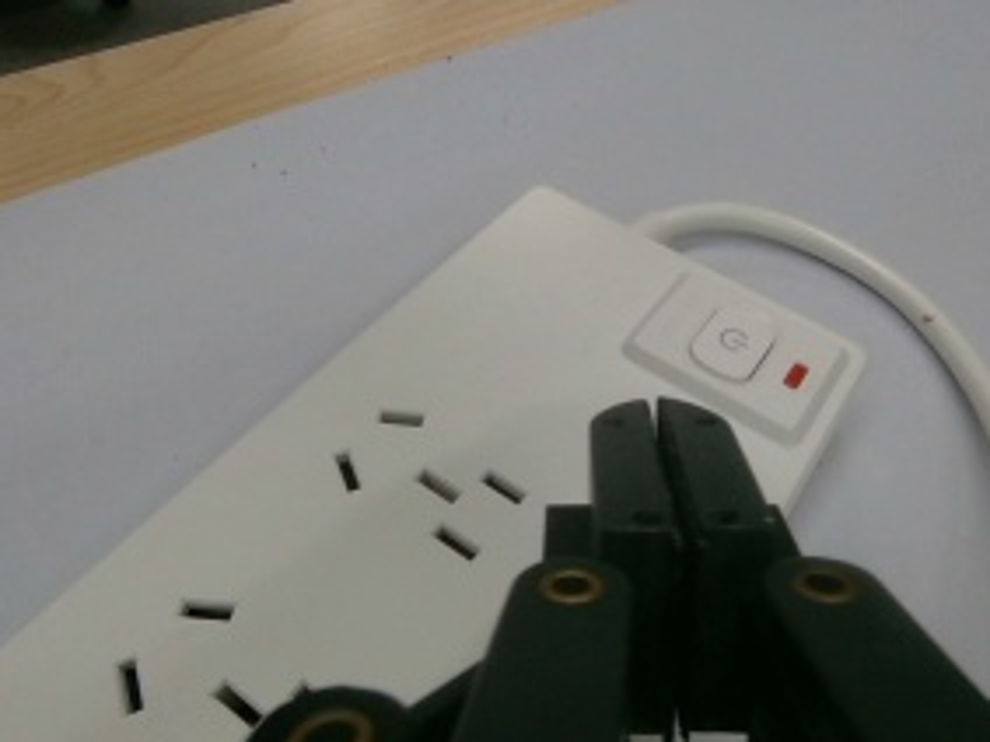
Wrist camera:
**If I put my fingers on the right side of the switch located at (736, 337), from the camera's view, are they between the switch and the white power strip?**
no

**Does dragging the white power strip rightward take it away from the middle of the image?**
no

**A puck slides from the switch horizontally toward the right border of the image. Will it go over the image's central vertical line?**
no

